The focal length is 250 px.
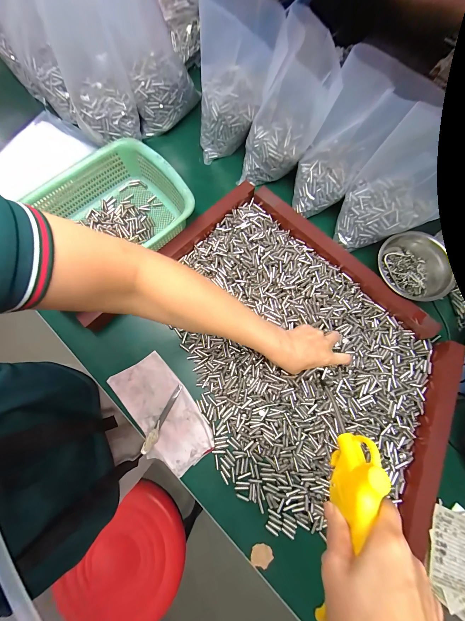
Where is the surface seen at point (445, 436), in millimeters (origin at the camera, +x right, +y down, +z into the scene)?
(317, 187, 366)

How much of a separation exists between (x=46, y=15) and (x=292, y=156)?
54.4cm

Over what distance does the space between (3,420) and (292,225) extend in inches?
20.77

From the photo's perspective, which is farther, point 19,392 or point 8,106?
point 8,106

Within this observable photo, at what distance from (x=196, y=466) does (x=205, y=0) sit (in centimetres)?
72.0

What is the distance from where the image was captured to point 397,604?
136 mm

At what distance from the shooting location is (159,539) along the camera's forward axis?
0.623 m

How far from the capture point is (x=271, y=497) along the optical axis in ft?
1.212

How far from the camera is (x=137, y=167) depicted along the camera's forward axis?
483 millimetres

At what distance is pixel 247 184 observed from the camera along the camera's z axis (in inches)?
19.10

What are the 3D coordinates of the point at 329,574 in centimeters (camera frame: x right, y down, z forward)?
(6.3, 17.1, 16.0)

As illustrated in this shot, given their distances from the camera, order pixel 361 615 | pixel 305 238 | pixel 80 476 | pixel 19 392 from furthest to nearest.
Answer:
1. pixel 305 238
2. pixel 80 476
3. pixel 19 392
4. pixel 361 615

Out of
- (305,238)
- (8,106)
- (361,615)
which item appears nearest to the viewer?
(361,615)

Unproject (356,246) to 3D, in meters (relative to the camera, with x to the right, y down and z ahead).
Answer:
(0.232, -0.119, 0.457)

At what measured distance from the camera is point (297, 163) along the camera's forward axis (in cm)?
46.3

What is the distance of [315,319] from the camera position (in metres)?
0.422

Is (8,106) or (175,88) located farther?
(8,106)

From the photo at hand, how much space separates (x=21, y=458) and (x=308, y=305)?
43.6cm

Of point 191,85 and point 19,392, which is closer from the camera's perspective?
point 19,392

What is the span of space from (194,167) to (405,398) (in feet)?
1.972

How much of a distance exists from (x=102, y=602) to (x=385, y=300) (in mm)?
898

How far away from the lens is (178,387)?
0.411m

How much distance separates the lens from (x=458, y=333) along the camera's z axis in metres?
0.437
